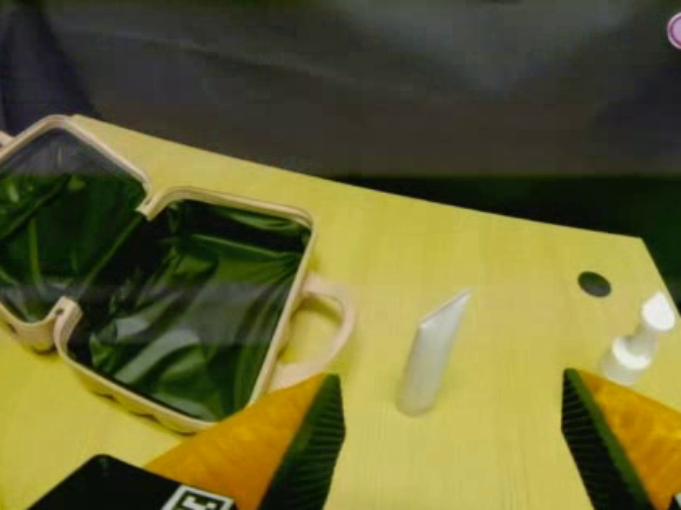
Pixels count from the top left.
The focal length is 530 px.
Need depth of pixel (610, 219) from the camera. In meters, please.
0.809 m.
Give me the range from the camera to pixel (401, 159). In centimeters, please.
81.6 cm.
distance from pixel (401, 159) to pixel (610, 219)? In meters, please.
0.371 m.
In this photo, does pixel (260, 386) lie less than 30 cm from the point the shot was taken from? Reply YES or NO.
NO.
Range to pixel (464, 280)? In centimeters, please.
69.5 cm.
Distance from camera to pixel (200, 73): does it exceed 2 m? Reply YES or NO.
NO.
